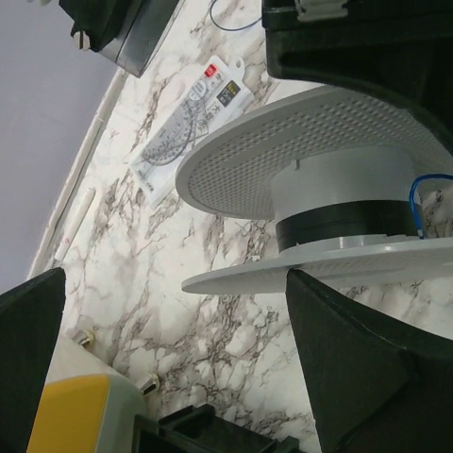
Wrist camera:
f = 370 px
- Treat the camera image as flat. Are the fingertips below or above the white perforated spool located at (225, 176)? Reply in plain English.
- In the camera image, the fingertips are below the white perforated spool located at (225, 176).
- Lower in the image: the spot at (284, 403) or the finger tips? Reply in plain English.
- In the image, the spot at (284, 403) appears lower than the finger tips.
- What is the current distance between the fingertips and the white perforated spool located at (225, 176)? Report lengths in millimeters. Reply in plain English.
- From the end effector fingertips to the white perforated spool located at (225, 176) it is 87 mm.
